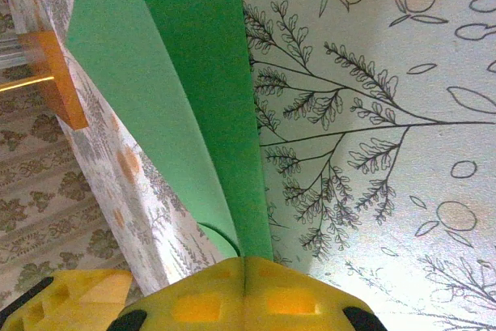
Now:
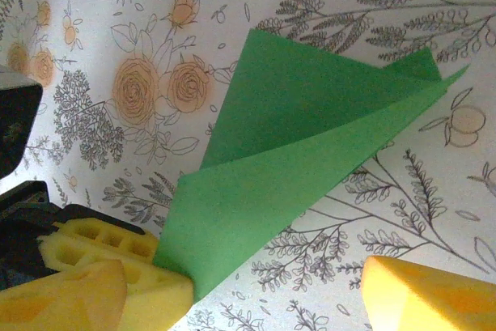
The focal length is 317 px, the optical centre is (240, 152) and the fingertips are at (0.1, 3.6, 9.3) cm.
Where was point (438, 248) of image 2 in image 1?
[423, 126]
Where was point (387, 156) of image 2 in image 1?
[316, 63]
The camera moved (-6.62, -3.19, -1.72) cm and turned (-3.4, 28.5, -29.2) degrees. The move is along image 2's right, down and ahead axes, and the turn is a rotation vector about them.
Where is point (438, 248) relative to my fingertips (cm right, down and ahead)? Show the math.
Match in image 1: (423, 126)
Lens distortion: small
With the camera's turn undone = (423, 126) rotated by (3.4, -28.5, 29.2) degrees = (250, 156)
Parallax in x = 250 - 438 = -188 px
Pixels from centre = 250 - 240 = 10 px
Depth = (focal length · move right - pixels from centre · move ahead) / parallax = (317 · (-6.62) - 10 · (-1.72)) / (-188) = (-2098.54 - (-17.2)) / (-188) = -2081.34 / (-188) = 11.1 cm
Right of the camera ≈ 7.1 cm
Down from the camera ≈ 3.4 cm
From the fingertips = (right, down, depth) - fingertips = (7.1, 3.4, 11.1) - (0.1, 3.6, 9.3) = (7.0, -0.2, 1.8) cm
Between the fingers? no
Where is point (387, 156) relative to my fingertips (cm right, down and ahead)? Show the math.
Match in image 1: (316, 63)
Lens distortion: small
With the camera's turn undone = (316, 63) rotated by (3.4, -28.5, 29.2) degrees = (201, 54)
Parallax in x = 201 - 387 = -186 px
Pixels from centre = 201 - 240 = -39 px
Depth = (focal length · move right - pixels from centre · move ahead) / parallax = (317 · (-6.62) - (-39) · (-1.72)) / (-186) = (-2098.54 - 67.08) / (-186) = -2165.62 / (-186) = 11.6 cm
Right of the camera = (x - centre x) · depth / focal length = (387 - 240) · 11.6 / 317 = 5.4 cm
Down from the camera = (y - centre y) · depth / focal length = (156 - 152) · 11.6 / 317 = 0.1 cm
From the fingertips = (right, down, depth) - fingertips = (5.4, 0.1, 11.6) - (0.1, 3.6, 9.3) = (5.3, -3.5, 2.3) cm
Between the fingers? no
